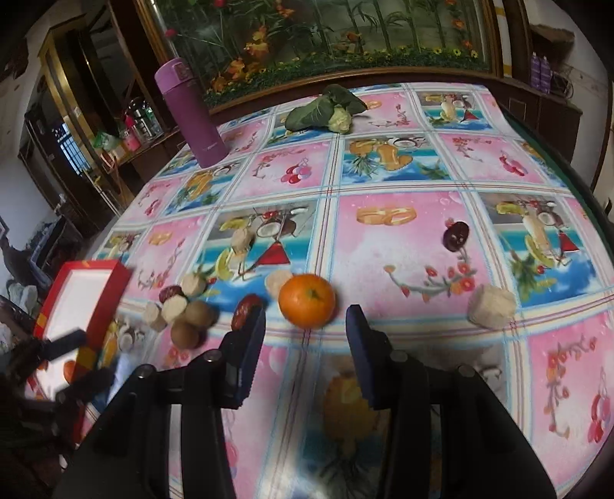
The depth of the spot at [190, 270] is 0.227 metres.
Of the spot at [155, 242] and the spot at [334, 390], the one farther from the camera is the spot at [155, 242].
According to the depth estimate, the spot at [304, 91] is 0.990 metres from the camera.
